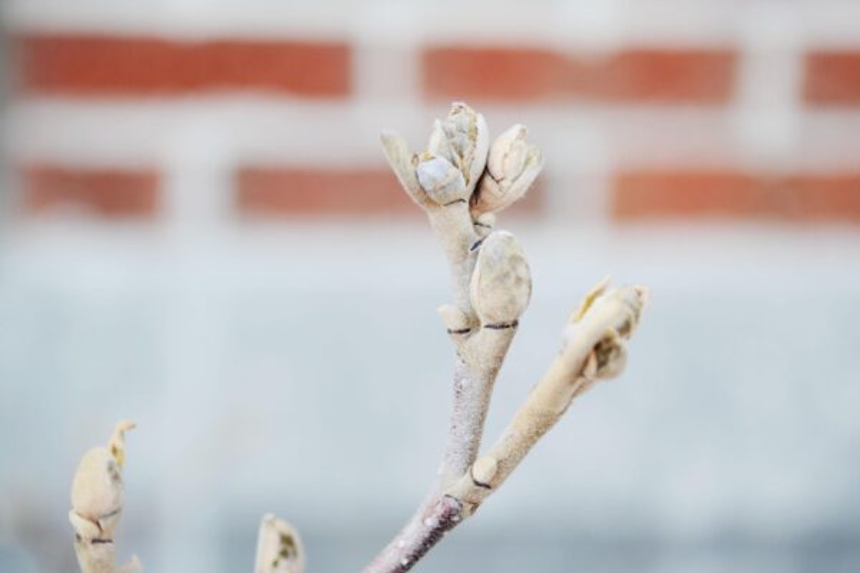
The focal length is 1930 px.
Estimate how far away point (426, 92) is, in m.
1.09
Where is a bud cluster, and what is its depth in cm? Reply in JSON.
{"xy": [467, 164], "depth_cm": 33.8}
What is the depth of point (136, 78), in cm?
108.5
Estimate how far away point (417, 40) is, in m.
1.09
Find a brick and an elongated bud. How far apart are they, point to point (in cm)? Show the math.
Brick: at (179, 66), depth ≈ 108.6 cm
Elongated bud: at (99, 487), depth ≈ 33.4 cm
Offset across the image ≈ 17.9 cm
Depth offset = 108.6 - 33.4 = 75.2 cm
Straight-line distance = sqrt(offset across the image^2 + depth offset^2) = sqrt(17.9^2 + 75.2^2) = 77.3 cm
